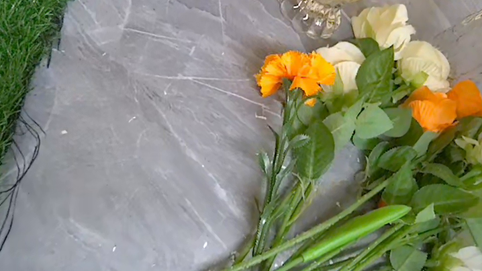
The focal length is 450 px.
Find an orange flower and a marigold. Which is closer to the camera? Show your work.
Orange flower: at (430, 104), depth ≈ 51.5 cm
Marigold: at (300, 68), depth ≈ 42.7 cm
Comparison: 42.7 < 51.5
Answer: marigold
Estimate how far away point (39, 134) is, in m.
0.332
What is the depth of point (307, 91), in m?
0.426
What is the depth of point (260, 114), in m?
0.445
